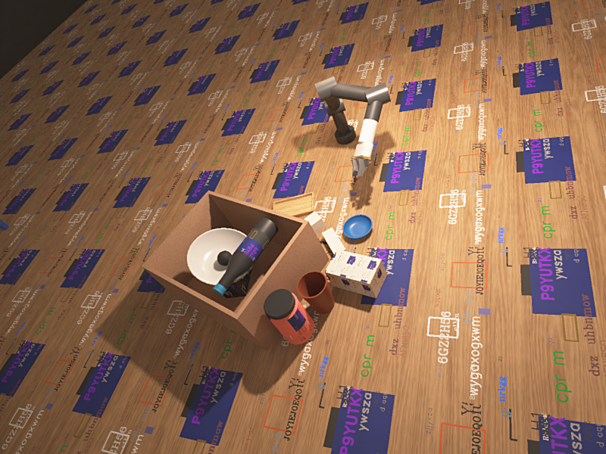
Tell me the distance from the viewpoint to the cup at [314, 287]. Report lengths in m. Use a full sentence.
From the lens, the cup at [314, 287] is about 1.1 m away.
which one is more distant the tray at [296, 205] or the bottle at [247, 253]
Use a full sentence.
Of the two, the tray at [296, 205] and the bottle at [247, 253], the farther is the tray.
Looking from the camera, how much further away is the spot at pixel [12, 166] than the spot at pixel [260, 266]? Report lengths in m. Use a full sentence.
In this image, the spot at pixel [12, 166] is behind the spot at pixel [260, 266] by roughly 1.2 m.
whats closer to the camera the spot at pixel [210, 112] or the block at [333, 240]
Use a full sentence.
Of the spot at pixel [210, 112] and the block at [333, 240], nearest the camera position is the block at [333, 240].
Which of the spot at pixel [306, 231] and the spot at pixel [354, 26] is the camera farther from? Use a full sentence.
From the camera's viewpoint, the farther of the spot at pixel [306, 231] and the spot at pixel [354, 26] is the spot at pixel [354, 26].
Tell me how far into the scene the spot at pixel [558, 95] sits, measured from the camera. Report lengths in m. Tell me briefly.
The spot at pixel [558, 95] sits 1.3 m from the camera.
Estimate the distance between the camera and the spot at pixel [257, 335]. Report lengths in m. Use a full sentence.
Seen from the camera, the spot at pixel [257, 335] lies at a depth of 1.0 m.
